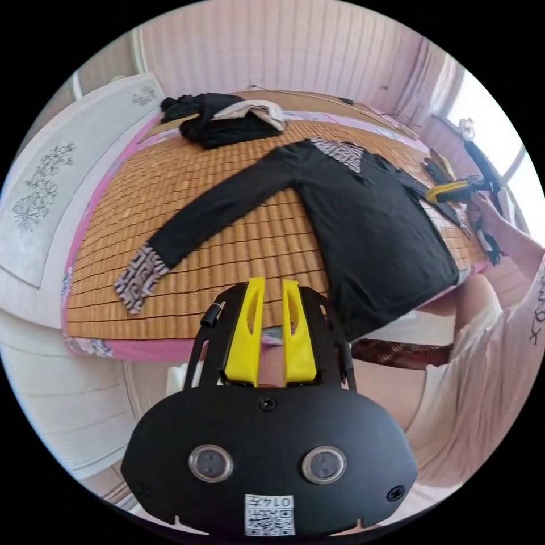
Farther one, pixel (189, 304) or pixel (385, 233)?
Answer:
pixel (385, 233)
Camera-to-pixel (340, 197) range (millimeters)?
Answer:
353
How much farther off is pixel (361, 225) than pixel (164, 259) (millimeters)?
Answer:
44
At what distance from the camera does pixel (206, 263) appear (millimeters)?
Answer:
293
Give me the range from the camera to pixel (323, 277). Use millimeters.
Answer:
289
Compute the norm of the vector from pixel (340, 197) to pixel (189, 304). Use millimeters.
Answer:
418
